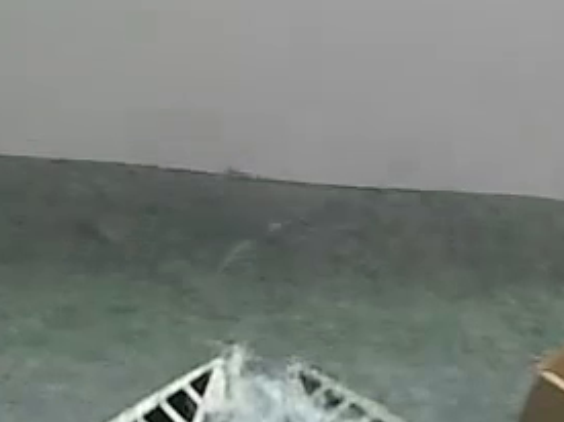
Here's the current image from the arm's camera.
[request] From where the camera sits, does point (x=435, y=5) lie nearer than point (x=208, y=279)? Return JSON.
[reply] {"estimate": false}
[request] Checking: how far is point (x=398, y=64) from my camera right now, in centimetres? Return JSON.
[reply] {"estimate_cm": 51.4}
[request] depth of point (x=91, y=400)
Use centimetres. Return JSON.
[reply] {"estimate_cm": 33.7}
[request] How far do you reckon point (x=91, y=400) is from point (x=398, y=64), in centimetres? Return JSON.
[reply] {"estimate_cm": 26.8}
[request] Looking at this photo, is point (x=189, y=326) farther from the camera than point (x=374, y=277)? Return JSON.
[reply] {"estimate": false}
